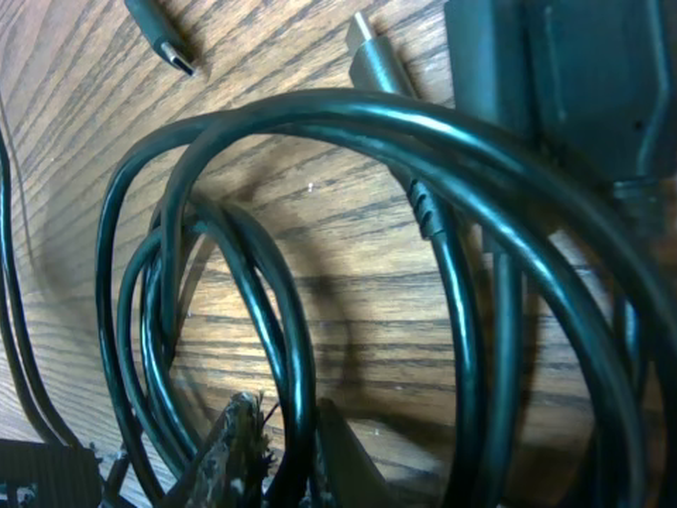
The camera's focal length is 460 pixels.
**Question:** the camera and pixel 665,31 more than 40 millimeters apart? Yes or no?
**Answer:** yes

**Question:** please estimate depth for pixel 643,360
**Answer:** 67 millimeters

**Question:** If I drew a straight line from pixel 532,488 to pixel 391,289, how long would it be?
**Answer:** 43 millimeters

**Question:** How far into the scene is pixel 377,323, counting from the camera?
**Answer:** 99 millimeters

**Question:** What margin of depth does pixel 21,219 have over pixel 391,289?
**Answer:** 120 millimeters

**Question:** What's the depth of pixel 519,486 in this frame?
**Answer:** 86 millimeters

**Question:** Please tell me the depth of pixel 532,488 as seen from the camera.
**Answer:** 85 millimeters

